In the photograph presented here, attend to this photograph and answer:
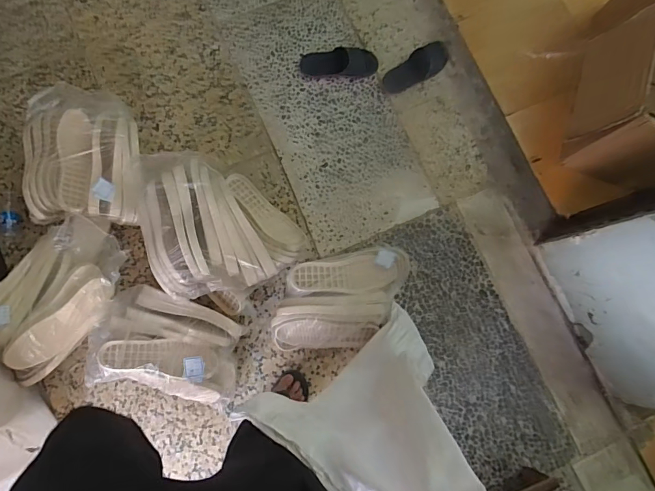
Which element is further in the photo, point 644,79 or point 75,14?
point 75,14

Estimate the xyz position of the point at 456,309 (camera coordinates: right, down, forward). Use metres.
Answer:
(0.376, 0.189, 1.295)

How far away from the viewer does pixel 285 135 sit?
1290mm

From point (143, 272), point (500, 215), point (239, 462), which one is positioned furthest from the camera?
point (500, 215)

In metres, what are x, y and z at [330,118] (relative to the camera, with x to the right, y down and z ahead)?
(0.003, -0.396, 1.325)

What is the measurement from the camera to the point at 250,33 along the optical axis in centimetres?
132.2

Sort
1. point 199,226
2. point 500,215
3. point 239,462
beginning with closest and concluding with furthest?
point 239,462 → point 199,226 → point 500,215

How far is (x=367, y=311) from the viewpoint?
3.756ft

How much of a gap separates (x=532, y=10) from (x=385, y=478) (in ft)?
4.575

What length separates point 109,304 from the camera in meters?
1.066

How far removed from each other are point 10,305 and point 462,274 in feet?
4.022

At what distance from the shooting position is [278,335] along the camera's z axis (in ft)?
3.642

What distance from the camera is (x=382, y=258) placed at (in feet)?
3.904

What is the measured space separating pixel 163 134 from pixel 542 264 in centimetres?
120.7

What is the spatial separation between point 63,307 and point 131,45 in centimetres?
82.7

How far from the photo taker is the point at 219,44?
4.259 ft

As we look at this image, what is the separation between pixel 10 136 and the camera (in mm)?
1165

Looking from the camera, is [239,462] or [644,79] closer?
[239,462]

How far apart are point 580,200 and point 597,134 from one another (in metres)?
0.213

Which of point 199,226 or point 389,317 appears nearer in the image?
point 199,226

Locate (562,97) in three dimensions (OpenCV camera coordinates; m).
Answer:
(0.686, -0.437, 1.325)

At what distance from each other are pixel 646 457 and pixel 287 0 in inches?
69.56

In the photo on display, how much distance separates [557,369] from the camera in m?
1.332
